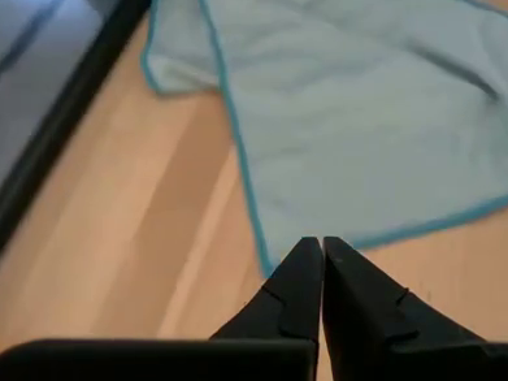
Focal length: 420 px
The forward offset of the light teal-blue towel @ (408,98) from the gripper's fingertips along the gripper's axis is 25 centimetres.
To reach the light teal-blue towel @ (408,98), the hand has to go right.
